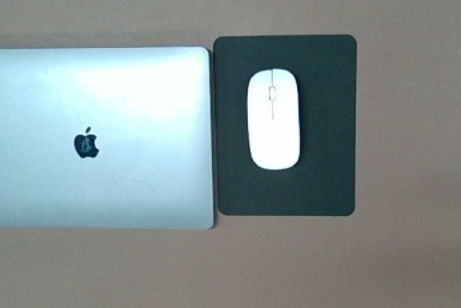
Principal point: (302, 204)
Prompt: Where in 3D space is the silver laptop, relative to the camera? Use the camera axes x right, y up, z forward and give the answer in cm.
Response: (-25.4, 7.8, 60.7)

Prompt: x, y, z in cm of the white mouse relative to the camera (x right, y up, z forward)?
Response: (-3.3, 13.1, 58.7)

